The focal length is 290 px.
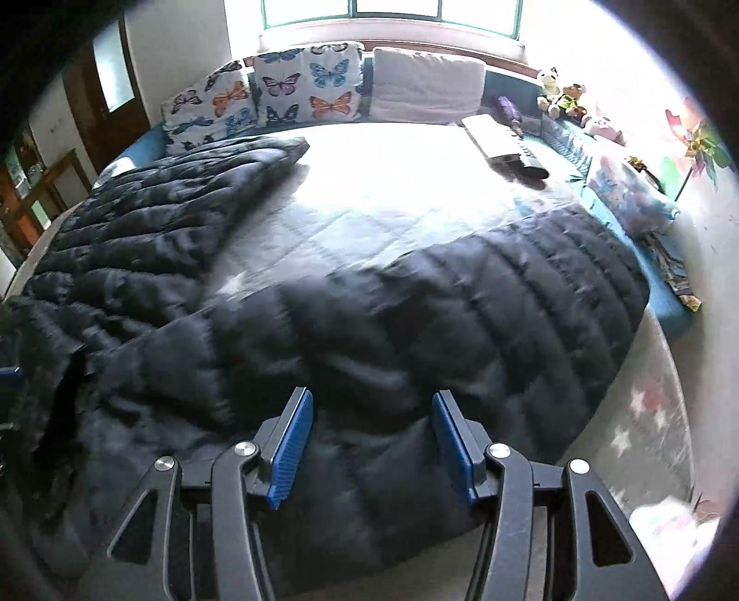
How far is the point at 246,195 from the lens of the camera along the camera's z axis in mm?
222

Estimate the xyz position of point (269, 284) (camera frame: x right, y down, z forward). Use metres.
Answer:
(-0.076, -0.027, 0.197)

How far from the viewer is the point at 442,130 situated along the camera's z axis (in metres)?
0.39

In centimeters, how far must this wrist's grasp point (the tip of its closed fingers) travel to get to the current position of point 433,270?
6.8

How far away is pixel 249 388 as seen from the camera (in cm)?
11.2

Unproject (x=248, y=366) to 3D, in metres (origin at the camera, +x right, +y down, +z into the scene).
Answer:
(-0.054, 0.020, 0.115)

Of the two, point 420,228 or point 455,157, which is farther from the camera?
point 455,157

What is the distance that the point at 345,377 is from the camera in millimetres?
113

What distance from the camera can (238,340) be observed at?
119 mm

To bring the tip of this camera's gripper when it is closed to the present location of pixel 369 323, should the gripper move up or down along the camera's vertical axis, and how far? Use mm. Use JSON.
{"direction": "up", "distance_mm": 35}

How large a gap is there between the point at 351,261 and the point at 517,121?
1.65m

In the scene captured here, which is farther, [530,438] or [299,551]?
[530,438]

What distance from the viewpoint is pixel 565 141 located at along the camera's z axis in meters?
1.04

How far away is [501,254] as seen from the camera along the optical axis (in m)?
0.15

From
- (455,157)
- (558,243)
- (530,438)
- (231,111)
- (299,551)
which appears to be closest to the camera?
(299,551)

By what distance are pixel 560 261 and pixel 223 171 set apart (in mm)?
308

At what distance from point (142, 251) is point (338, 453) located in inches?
9.73

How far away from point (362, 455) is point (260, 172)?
26.1 centimetres

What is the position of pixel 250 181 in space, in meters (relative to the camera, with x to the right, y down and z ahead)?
(-0.115, -0.131, 0.226)

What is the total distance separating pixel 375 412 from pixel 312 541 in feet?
0.20

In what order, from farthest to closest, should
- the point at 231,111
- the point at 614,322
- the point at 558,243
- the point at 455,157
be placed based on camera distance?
the point at 231,111 > the point at 455,157 > the point at 558,243 > the point at 614,322

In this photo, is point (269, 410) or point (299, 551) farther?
point (269, 410)

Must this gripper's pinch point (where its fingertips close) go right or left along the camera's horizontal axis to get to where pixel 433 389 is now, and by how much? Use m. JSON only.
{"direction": "right", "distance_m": 0.024}

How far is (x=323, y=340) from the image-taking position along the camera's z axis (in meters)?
0.12

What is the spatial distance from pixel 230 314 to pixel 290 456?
0.08 m

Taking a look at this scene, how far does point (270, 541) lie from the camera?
82 mm

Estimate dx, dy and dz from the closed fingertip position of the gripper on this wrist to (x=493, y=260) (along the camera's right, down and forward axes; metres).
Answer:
(0.065, -0.069, 0.014)
